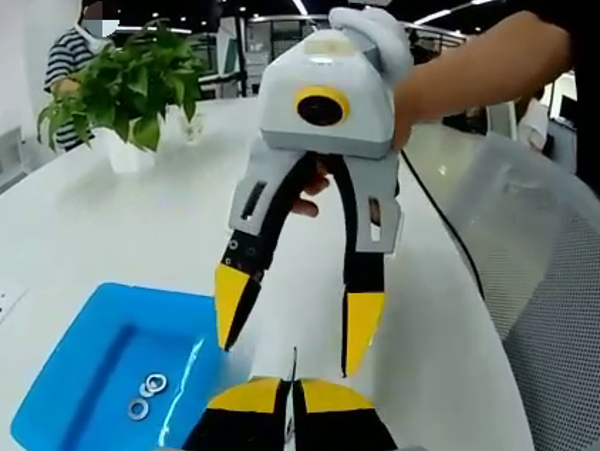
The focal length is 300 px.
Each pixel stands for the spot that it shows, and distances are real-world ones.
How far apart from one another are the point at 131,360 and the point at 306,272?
203 mm

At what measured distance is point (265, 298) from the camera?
293 millimetres

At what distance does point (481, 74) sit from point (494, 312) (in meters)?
0.267

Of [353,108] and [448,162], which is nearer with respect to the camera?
[353,108]

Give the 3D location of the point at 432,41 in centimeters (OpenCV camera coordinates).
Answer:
(258.3, -356.8, 461.0)

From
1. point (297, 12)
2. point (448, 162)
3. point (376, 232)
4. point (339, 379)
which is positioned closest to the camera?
point (376, 232)

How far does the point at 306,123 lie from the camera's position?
0.150 meters

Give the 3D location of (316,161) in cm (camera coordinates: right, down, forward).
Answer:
(1.1, -4.1, 19.1)

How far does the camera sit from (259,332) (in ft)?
0.837

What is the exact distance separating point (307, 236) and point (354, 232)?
22.1cm

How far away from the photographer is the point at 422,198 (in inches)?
19.35

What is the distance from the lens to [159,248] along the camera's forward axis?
36.4cm

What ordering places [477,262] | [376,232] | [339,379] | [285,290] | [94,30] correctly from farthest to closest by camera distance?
[94,30] → [477,262] → [285,290] → [339,379] → [376,232]

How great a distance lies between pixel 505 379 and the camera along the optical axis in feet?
0.638

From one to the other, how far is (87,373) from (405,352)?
27.7 cm

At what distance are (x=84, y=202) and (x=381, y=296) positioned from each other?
0.592 meters

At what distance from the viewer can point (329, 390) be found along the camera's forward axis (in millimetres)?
92

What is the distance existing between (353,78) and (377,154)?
0.180 ft

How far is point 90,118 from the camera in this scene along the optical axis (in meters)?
0.469

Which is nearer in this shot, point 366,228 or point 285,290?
point 366,228

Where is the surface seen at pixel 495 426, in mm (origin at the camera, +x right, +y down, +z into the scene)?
(157, 154, 159)

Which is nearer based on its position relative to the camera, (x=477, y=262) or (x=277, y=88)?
(x=277, y=88)

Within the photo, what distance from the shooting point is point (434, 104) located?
0.223 metres
